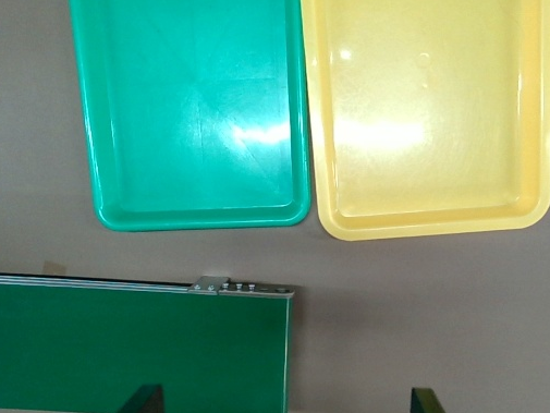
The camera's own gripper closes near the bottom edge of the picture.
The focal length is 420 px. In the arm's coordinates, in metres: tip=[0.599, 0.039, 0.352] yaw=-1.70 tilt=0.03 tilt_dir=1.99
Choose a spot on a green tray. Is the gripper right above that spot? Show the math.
Green tray: at (193, 80)
Where the gripper would land: (314, 255)
Error right in the image: about -0.136 m
Error up in the image: about 0.208 m
Image right, in the arm's axes = (cos(yaw), sin(yaw)) = (cos(-1.70), sin(-1.70)) = (-0.129, -0.992)
Image up, in the arm's axes = (-sin(yaw), cos(yaw)) = (0.992, -0.129)
Move = error right * image right + error up * image up = -0.136 * (-0.129, -0.992) + 0.208 * (0.992, -0.129) = (0.224, 0.108) m
Target = tip + move = (0.599, 0.039) + (0.224, 0.108) = (0.823, 0.147) m
Length of the move = sqrt(0.224^2 + 0.108^2) = 0.249 m
Lined up (within 0.02 m)? 0.249 >= 0.02, so no
